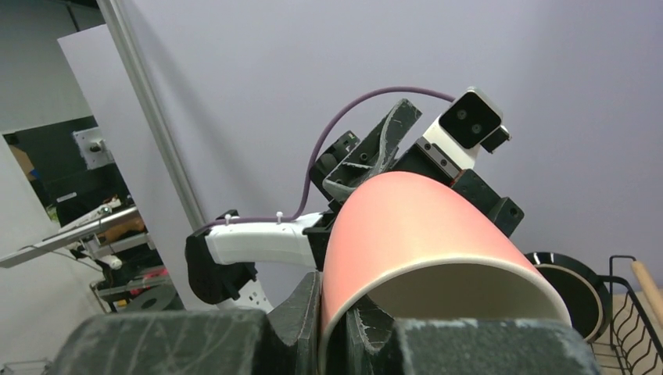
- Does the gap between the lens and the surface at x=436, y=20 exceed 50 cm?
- yes
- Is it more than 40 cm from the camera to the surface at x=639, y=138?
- yes
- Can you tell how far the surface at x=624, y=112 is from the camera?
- About 64.7 cm from the camera.
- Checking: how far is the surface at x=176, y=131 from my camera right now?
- Roughly 76.4 cm from the viewpoint.
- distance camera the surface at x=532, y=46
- That's 62.8 cm.
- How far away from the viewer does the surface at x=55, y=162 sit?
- 85.9 cm.
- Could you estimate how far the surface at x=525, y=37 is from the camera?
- The depth is 62.5 cm.
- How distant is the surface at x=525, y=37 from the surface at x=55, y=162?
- That's roughly 111.8 cm.
